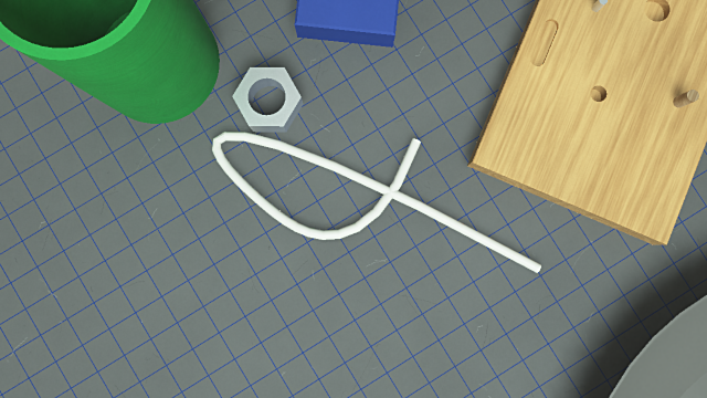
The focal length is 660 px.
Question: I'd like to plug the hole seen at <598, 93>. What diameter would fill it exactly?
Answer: Approximately 0.009 meters

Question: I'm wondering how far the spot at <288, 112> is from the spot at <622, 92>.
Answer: Approximately 0.181 meters

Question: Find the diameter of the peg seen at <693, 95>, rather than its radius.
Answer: Approximately 0.006 meters

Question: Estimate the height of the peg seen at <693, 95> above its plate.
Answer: Approximately 0.015 meters

